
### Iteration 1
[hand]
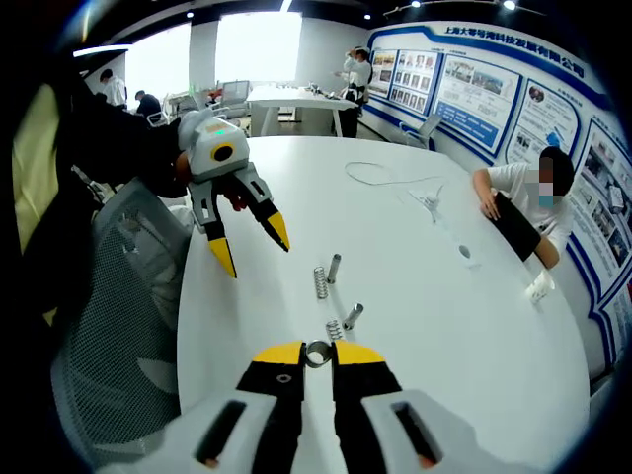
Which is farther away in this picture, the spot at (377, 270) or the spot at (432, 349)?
the spot at (377, 270)
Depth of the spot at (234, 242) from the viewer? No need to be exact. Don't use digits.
fourteen inches

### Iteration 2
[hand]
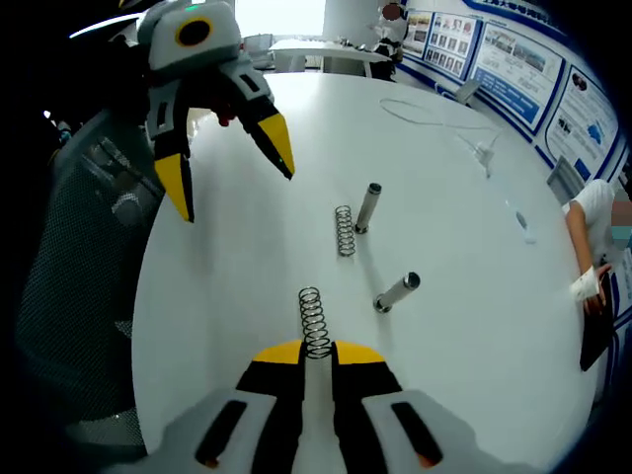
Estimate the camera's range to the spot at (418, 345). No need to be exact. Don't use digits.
six inches

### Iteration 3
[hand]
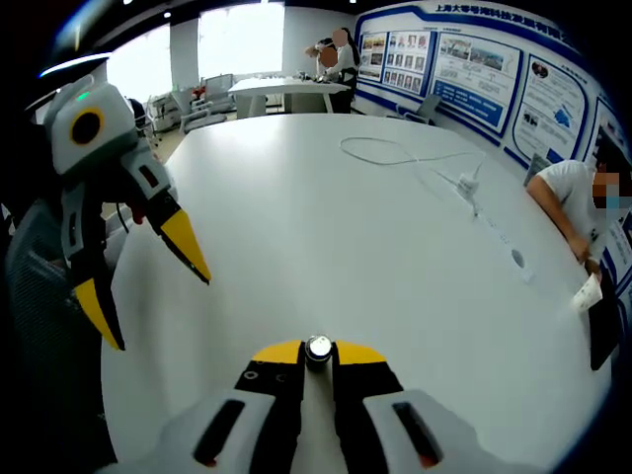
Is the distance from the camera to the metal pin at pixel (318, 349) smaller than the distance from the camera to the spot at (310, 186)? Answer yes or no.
yes
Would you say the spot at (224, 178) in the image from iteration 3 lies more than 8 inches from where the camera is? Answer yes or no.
yes
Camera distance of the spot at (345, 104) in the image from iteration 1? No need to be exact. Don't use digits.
seventy-three inches
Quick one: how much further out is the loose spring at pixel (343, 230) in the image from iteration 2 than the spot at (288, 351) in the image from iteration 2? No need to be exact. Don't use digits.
four inches
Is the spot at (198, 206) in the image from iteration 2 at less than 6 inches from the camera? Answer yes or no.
no
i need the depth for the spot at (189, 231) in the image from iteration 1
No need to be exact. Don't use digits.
fourteen inches
